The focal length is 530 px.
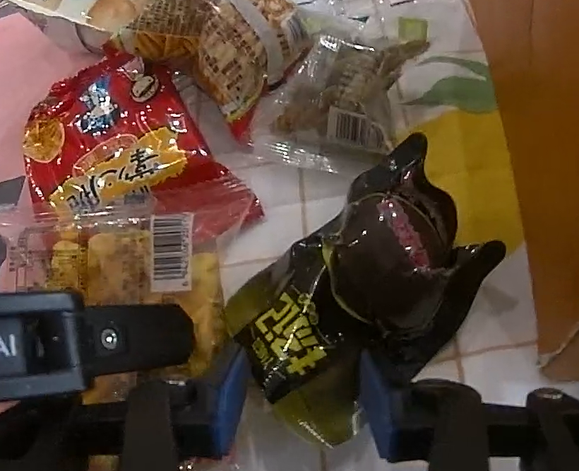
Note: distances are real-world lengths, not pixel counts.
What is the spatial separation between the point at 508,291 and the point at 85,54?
0.286 m

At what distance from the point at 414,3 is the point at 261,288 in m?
0.186

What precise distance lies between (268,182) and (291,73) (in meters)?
0.051

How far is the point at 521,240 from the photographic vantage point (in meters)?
0.186

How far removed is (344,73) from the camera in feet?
0.660

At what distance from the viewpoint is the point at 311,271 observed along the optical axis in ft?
0.575

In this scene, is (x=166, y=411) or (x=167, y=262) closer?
(x=166, y=411)

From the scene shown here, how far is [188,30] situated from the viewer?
22.0cm

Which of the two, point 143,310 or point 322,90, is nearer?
point 143,310

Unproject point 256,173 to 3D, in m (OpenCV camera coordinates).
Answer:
(-0.014, -0.027, 0.230)

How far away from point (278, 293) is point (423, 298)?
4.8 cm

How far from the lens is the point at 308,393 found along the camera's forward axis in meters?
0.156

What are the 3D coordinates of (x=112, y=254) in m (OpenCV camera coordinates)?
(-0.061, 0.007, 0.176)

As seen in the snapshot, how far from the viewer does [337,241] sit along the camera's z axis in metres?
0.177

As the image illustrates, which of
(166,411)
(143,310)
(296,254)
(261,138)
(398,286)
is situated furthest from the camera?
(261,138)

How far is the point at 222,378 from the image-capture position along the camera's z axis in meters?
0.108

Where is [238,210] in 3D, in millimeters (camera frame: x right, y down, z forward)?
(-20, -10, 209)

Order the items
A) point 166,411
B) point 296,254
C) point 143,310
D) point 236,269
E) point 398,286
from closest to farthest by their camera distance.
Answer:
point 166,411
point 143,310
point 398,286
point 296,254
point 236,269

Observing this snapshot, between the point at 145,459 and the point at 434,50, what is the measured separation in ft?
0.768

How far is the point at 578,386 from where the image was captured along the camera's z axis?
156mm

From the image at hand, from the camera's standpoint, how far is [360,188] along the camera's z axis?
0.185m

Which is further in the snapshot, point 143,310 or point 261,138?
point 261,138

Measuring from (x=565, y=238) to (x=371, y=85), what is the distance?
0.105 m
